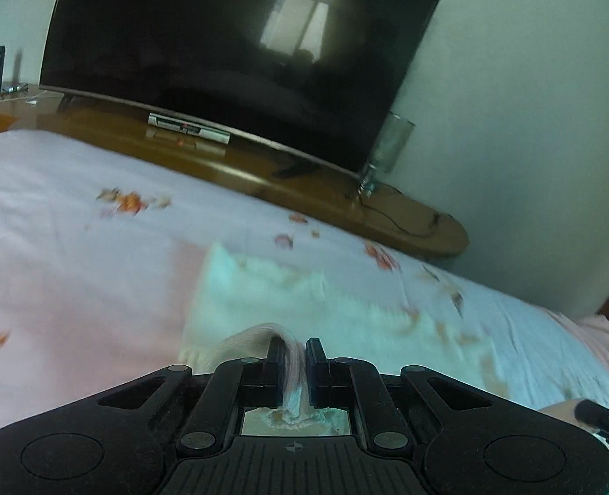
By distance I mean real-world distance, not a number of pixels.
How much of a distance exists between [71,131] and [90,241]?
719 millimetres

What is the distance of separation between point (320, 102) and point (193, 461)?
0.911 metres

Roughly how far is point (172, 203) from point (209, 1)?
68.8 centimetres

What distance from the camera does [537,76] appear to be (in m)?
0.907

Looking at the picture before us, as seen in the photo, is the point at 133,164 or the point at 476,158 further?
the point at 476,158

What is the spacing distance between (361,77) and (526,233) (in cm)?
99.1

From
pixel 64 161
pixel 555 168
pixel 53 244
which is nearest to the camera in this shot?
pixel 53 244

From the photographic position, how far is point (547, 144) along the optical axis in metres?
1.022

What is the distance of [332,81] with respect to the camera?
812mm

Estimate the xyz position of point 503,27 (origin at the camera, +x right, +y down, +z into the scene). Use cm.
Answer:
(74.9, -83.4, 84.2)

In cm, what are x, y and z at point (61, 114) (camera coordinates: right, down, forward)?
(-76.7, -43.8, 76.9)

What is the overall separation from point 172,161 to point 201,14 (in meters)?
0.440

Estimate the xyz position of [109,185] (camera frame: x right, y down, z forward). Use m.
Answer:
(-0.273, -0.090, 0.396)

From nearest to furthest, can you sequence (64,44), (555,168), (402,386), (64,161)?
(402,386)
(64,161)
(64,44)
(555,168)

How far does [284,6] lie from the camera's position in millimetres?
707

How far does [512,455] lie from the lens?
0.046 metres

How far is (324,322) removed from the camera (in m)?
0.341

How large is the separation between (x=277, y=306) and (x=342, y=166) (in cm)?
68.6

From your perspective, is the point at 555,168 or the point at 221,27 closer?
the point at 221,27

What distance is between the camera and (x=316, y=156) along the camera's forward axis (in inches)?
36.43

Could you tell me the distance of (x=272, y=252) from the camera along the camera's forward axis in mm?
421

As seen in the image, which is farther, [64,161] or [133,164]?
[133,164]

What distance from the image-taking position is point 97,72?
78.3 centimetres
